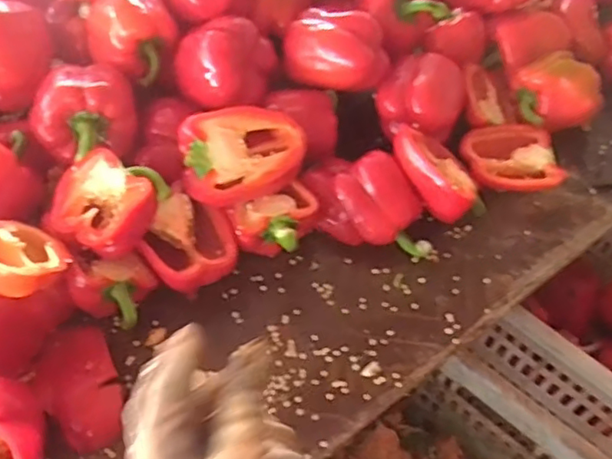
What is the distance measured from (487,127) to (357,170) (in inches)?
6.21

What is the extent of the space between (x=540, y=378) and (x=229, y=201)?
395mm

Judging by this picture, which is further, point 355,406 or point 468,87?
point 468,87

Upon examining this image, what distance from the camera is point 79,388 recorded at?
0.480 metres

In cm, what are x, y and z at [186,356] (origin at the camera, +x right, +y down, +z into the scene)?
(-6.0, 6.4, 30.1)

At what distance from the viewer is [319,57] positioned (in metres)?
0.578

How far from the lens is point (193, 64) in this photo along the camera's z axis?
56.4 centimetres

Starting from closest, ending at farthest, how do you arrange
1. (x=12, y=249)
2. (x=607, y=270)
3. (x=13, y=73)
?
(x=12, y=249)
(x=13, y=73)
(x=607, y=270)

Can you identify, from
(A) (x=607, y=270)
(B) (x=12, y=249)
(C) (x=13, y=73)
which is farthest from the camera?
(A) (x=607, y=270)

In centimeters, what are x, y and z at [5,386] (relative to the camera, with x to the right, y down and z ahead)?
(-21.8, 11.4, 43.5)

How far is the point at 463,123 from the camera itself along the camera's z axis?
619 millimetres

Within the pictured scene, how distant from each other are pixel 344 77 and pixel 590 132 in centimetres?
28.1

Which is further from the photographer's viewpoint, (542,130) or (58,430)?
(542,130)

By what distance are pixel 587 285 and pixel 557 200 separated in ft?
0.948

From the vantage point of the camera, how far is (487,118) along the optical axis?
621 mm

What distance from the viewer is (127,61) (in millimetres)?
575

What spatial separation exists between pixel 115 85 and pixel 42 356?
9.62 inches

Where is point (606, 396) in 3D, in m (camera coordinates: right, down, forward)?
(0.285, 0.158, 0.573)

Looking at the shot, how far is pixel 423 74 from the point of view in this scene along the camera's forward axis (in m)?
0.598

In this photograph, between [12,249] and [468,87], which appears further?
[468,87]

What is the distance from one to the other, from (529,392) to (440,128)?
1.015 feet

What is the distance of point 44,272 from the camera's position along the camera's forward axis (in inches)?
17.43

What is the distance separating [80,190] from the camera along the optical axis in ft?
1.630
